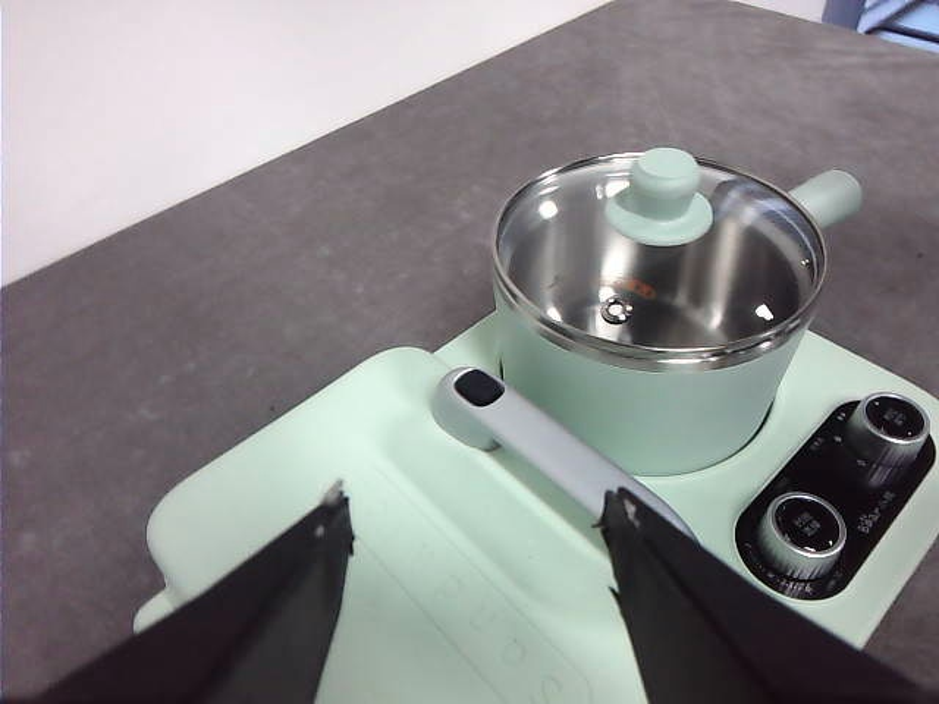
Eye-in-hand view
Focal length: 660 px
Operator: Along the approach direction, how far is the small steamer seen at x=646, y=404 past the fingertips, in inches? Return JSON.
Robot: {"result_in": 6.5}
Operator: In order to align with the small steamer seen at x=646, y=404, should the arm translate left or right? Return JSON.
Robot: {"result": "right"}
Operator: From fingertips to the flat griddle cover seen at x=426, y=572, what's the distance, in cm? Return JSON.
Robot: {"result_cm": 16.7}
